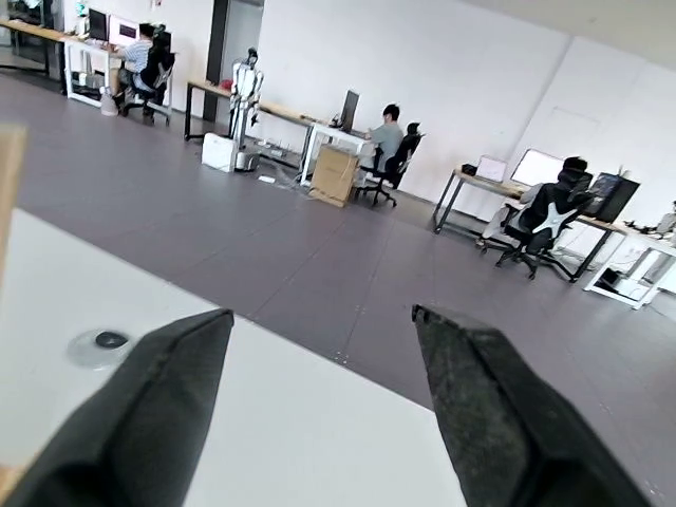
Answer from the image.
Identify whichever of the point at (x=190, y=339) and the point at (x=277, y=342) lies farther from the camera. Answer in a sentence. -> It's the point at (x=277, y=342).
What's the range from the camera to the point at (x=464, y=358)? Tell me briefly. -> Maybe 7.4 centimetres.
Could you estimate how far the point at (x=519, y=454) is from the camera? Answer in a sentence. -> That's 5.5 centimetres.
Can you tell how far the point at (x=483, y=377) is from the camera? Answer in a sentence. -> It's about 6.6 centimetres away.
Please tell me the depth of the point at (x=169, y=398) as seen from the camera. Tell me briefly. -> Maybe 6.6 centimetres.
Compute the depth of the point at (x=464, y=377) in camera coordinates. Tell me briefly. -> Close to 7.3 centimetres.
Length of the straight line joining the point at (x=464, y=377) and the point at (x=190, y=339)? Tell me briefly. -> Looks like 6.4 centimetres.
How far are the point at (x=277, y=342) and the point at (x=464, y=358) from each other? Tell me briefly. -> Around 33.8 centimetres.
